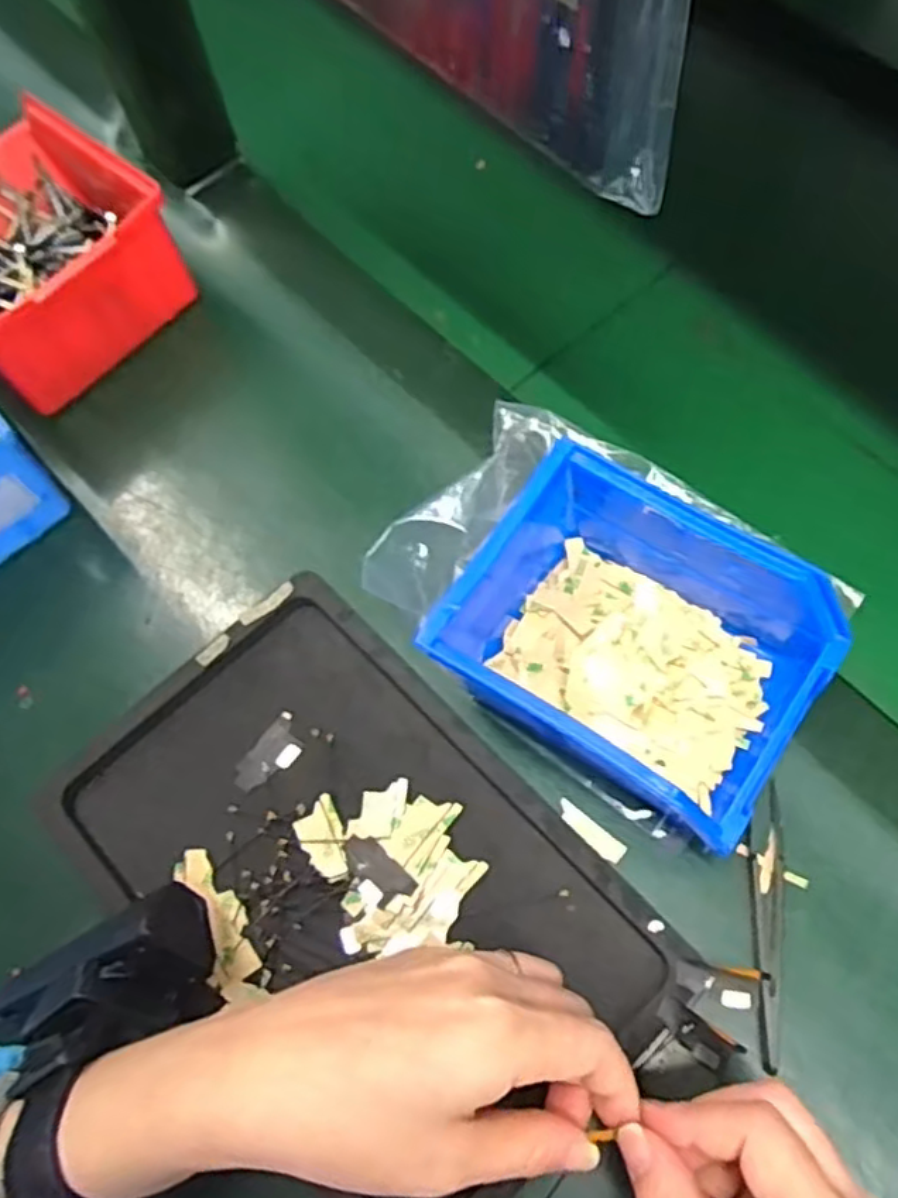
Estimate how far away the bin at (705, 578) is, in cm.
33.7
